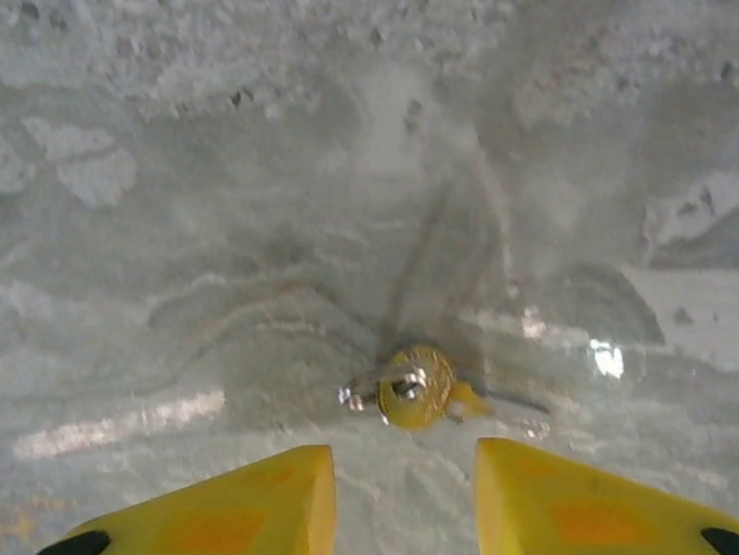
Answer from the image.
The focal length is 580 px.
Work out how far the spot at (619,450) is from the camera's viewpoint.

Roughly 111 mm.

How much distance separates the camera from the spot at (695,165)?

Roughly 93 mm.

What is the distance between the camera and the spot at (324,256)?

Roughly 96 mm.

